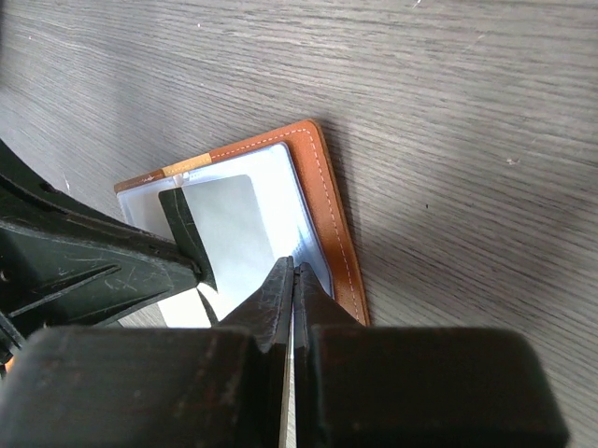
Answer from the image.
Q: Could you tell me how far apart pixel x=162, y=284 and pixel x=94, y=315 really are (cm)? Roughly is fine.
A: 3 cm
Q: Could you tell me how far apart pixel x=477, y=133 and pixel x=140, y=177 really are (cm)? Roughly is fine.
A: 18 cm
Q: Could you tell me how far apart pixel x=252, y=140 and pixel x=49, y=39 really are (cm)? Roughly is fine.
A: 25 cm
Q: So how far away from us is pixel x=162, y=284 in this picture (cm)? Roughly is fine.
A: 18 cm
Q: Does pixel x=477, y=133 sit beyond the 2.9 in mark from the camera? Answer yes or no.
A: yes
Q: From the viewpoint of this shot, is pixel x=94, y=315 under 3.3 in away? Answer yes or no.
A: no
